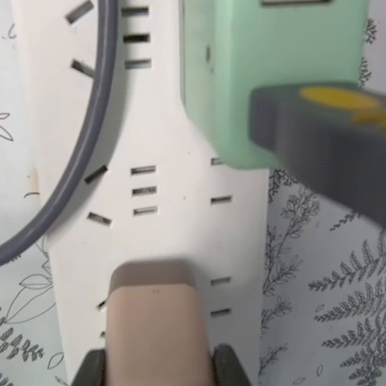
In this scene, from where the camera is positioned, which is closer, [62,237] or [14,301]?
[62,237]

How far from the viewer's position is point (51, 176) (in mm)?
104

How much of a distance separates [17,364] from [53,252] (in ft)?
0.26

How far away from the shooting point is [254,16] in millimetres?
69

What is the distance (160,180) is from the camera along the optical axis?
111mm

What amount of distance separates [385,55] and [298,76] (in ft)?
0.35

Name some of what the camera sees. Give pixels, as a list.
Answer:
- beige plug (152, 322)

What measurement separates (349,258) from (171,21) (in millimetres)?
145

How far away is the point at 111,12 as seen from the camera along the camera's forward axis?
0.09m

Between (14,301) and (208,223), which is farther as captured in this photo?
(14,301)

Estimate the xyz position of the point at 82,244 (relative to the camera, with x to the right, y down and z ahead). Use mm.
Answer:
(-34, 14, 112)

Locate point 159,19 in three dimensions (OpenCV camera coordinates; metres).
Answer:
(-0.009, -0.043, 0.095)

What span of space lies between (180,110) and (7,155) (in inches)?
2.58

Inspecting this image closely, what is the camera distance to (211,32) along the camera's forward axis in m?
0.07

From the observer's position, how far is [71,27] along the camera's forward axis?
0.09 m

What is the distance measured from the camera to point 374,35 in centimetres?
15.3

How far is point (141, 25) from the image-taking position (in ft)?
0.31
